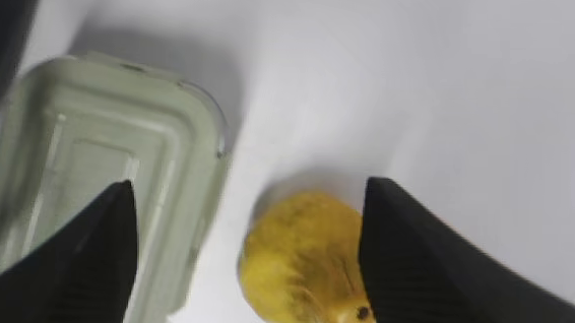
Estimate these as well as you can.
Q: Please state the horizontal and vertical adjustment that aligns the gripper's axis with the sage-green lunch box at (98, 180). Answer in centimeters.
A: 6.7 cm to the left, then 5.2 cm down
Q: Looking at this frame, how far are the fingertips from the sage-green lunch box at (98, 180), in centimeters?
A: ~13.0 cm
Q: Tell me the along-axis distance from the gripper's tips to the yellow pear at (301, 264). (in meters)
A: ~0.084 m
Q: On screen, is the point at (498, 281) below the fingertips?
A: yes
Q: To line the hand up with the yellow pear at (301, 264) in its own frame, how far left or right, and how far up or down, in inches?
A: 1.0 in to the right, then 3.6 in down
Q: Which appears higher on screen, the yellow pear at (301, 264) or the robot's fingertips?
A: the robot's fingertips
